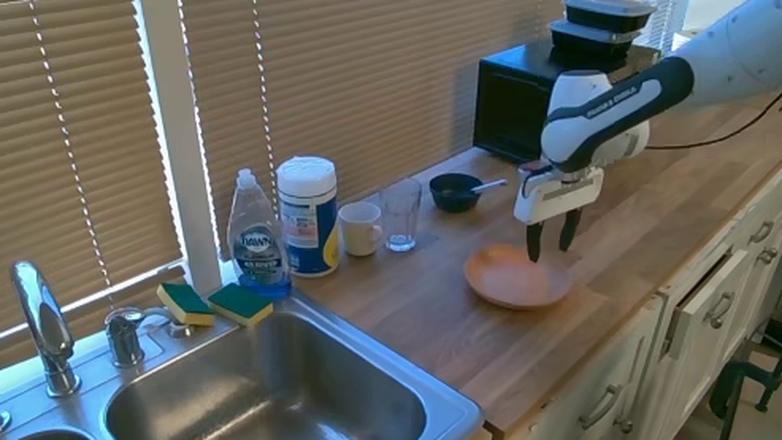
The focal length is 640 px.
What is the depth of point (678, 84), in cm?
79.0
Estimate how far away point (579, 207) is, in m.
1.177
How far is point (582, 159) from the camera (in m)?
0.928
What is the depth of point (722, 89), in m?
0.780
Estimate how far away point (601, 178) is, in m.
1.159
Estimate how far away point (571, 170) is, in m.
0.952
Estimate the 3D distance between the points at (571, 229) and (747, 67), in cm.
48.3
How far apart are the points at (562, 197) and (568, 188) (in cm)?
2.1
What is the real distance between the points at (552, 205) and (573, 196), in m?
0.054
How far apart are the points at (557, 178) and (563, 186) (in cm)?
3.2
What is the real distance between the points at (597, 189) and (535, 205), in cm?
16.7
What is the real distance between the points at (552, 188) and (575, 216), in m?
0.119
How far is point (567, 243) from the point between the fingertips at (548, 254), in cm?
4.4
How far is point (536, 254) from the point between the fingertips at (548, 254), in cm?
5.2
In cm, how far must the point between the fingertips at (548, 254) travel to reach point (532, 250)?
5.7
